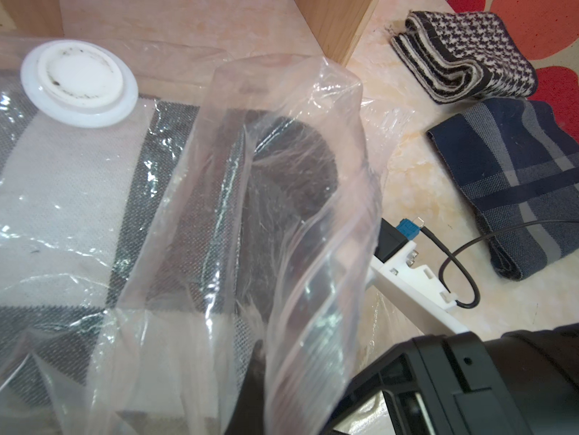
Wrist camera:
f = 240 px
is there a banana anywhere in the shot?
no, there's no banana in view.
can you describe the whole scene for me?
a sheet of clear, crinkly plastic covers a grey and white checked cloth, with a round white plastic piece near the top left. on the right, two folded patterned fabrics lie on a pale surface beside a black cable and a white bracket. black gripper parts poke in from the bottom right.
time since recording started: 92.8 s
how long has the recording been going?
92.8 seconds
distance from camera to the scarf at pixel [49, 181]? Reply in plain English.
From the lens, the scarf at pixel [49, 181] is about 0.120 m away.
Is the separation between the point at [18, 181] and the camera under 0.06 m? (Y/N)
N
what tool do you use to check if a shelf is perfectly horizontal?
a spirit level
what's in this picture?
it's a close-up of clear plastic over a checked cloth, with folded patterned fabrics and part of a black gripper nearby.
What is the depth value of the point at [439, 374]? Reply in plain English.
The z-distance from the camera to the point at [439, 374] is 0.104 m.
